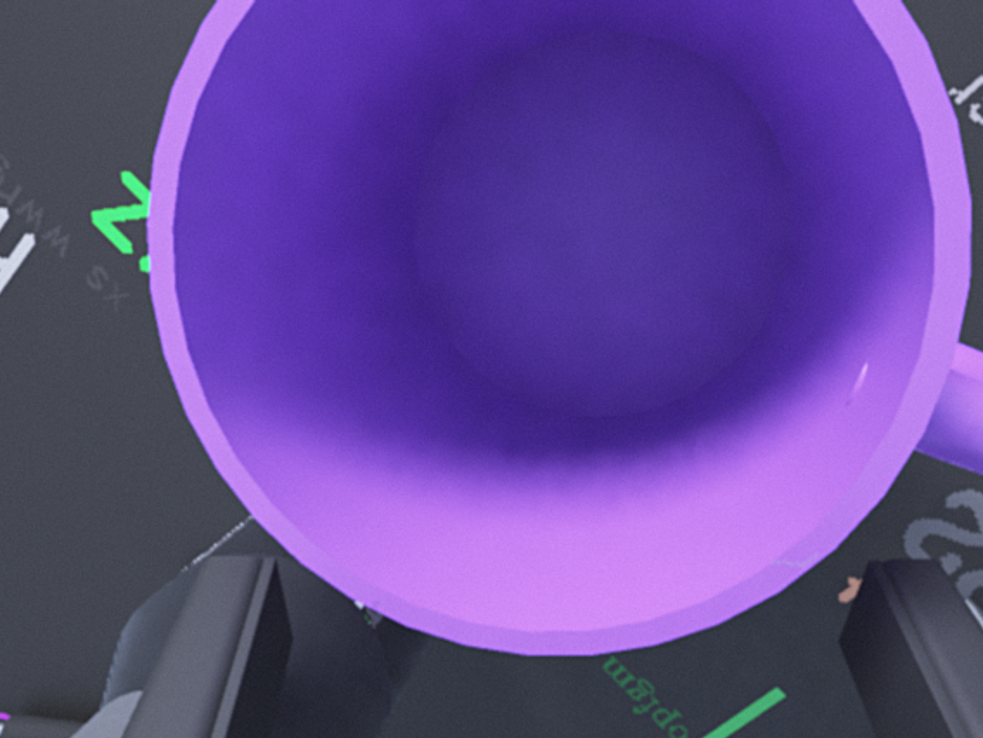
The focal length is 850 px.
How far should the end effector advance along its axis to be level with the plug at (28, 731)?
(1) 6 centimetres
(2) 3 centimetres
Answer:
1
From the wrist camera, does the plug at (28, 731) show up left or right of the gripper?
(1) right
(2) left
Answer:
2
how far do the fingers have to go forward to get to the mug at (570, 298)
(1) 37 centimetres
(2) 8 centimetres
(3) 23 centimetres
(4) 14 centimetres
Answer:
2
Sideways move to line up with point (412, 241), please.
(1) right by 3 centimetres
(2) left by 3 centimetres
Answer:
2
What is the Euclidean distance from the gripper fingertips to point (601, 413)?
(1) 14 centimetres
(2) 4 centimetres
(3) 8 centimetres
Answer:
3
